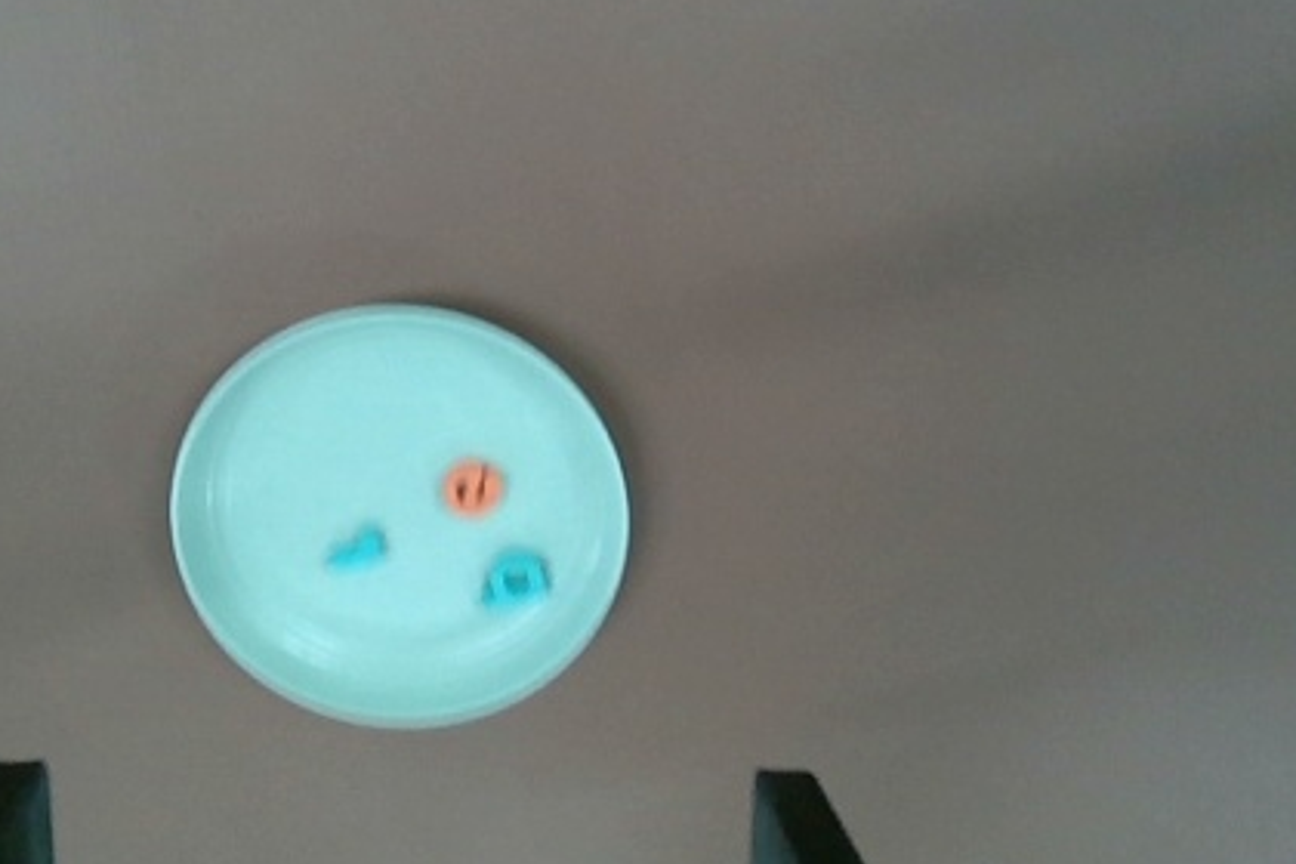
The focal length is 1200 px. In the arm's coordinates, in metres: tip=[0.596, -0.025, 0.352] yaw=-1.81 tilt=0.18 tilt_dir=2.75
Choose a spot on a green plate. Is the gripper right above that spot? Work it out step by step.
Green plate: at (294, 448)
Where the gripper would land: (480, 260)
Error right in the image ≈ -0.083 m
Error up in the image ≈ -0.083 m
Image right, in the arm's axes = (cos(yaw), sin(yaw)) = (cos(-1.81), sin(-1.81)) = (-0.237, -0.972)
Image up, in the arm's axes = (-sin(yaw), cos(yaw)) = (0.972, -0.237)
Move = error right × image right + error up × image up = -0.083 × (-0.237, -0.972) + (-0.083) × (0.972, -0.237) = (-0.061, 0.100) m
Goal = tip + move = (0.596, -0.025) + (-0.061, 0.100) = (0.535, 0.075) m
Length of the move = √((-0.061)² + 0.100²) = 0.117 m
Lined up (within 0.02 m)? 0.117 ≥ 0.02, so no
